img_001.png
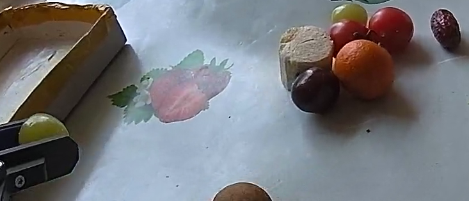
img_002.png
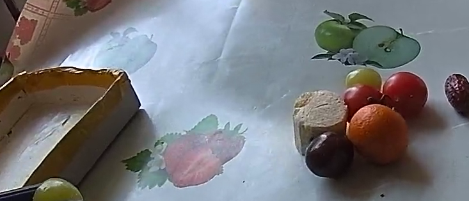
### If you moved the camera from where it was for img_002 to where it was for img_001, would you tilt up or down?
down

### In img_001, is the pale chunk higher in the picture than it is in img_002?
yes

